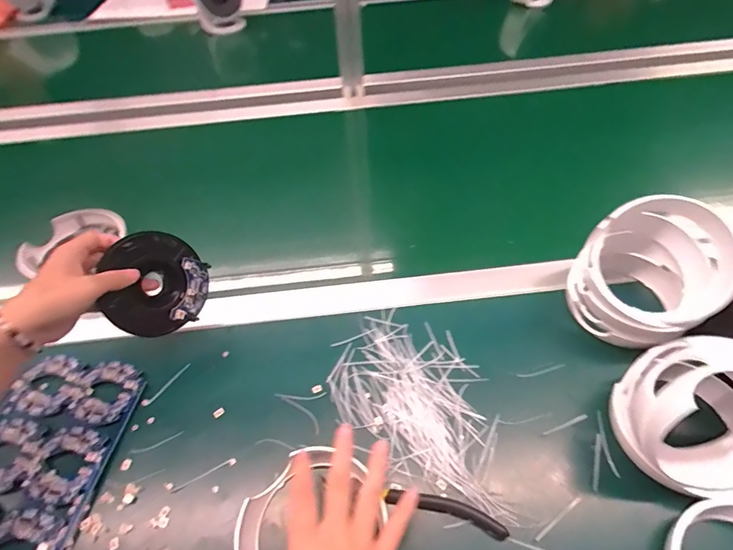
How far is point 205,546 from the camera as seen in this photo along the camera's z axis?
333 mm

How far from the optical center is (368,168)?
90.0cm

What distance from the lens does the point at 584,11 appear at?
168.3 cm

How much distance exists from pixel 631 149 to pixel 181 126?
2.969 ft

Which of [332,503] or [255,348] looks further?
[255,348]

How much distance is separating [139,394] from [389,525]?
28.3cm

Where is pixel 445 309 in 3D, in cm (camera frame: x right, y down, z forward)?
(9.1, 4.0, 46.5)

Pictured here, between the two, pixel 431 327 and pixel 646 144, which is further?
pixel 646 144

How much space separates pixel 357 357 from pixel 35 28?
1.338 metres

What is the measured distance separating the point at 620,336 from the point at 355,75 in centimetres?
65.5

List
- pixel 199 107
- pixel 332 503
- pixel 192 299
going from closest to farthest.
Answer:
pixel 332 503, pixel 192 299, pixel 199 107

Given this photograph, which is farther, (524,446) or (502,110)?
(502,110)

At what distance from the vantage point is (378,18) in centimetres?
117.1

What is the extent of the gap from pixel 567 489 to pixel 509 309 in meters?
0.185

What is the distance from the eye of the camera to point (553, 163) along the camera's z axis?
2.862 feet

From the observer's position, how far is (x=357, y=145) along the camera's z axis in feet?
2.796

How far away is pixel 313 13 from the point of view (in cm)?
120.8

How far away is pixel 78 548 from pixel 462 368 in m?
0.372

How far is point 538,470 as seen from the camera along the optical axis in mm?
360

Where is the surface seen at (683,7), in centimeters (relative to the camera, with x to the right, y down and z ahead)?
(123.0, -104.1, 158.1)

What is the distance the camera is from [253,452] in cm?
38.1

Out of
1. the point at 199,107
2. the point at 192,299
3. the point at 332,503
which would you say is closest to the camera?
the point at 332,503

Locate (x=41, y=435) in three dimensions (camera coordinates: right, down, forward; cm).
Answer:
(-31.4, 15.5, 39.3)
